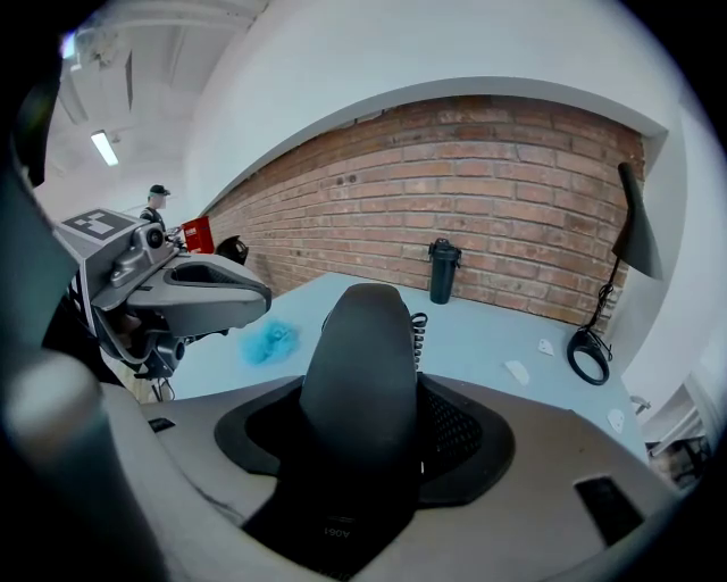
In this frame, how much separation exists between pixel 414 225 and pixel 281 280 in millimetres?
1106

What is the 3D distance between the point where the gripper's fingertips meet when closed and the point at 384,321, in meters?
0.040

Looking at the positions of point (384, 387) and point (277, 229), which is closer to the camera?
point (384, 387)

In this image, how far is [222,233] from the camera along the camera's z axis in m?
1.859

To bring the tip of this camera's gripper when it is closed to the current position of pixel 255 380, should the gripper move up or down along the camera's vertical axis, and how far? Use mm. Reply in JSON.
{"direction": "down", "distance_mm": 140}

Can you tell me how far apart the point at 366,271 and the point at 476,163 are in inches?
23.09

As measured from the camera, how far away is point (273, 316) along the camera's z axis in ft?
1.791

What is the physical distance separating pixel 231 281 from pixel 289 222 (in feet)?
3.284

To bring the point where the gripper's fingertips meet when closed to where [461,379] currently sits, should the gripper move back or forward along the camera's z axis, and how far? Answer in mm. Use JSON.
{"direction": "forward", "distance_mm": 191}

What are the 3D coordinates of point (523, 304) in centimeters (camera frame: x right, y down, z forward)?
(53.5, 3.9, 45.8)

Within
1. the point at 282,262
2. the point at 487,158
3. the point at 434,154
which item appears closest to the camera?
the point at 487,158

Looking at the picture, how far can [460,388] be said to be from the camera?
0.076 meters

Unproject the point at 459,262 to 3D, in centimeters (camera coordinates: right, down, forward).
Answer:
(29.4, -9.4, 48.8)

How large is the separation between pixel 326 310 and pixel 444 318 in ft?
1.231

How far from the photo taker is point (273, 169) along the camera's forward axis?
86.2cm

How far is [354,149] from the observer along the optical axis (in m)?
0.565

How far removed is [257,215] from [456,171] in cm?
135.4

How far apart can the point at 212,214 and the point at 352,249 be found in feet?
8.434

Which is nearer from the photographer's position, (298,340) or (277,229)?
(298,340)

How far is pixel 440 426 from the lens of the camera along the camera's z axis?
0.068 metres

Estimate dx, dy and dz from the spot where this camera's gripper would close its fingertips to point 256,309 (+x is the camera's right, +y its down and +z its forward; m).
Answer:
(-0.073, -0.040, 0.008)

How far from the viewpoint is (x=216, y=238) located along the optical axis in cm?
212.9

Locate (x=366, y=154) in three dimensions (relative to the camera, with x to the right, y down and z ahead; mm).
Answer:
(8, -528, 552)

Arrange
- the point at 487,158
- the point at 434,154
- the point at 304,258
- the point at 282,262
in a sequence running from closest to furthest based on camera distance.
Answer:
1. the point at 487,158
2. the point at 434,154
3. the point at 304,258
4. the point at 282,262

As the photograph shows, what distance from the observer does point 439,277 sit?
1.709ft

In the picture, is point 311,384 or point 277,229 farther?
point 277,229

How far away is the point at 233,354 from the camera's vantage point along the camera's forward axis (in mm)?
384
